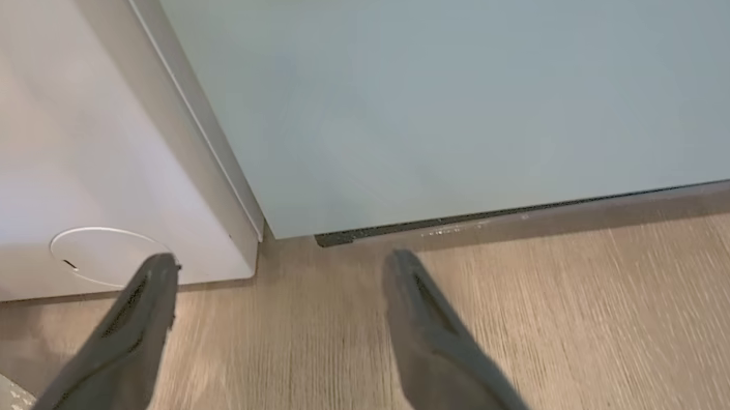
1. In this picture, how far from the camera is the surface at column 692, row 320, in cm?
About 43.2 cm.
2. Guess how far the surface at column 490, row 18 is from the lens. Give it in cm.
I'd say 25.8 cm.
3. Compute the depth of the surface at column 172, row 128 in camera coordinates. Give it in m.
0.303 m or so.
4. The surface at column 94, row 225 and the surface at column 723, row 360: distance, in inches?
Close to 19.0 in.
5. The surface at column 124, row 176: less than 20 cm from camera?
No
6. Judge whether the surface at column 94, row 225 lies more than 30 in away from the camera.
No
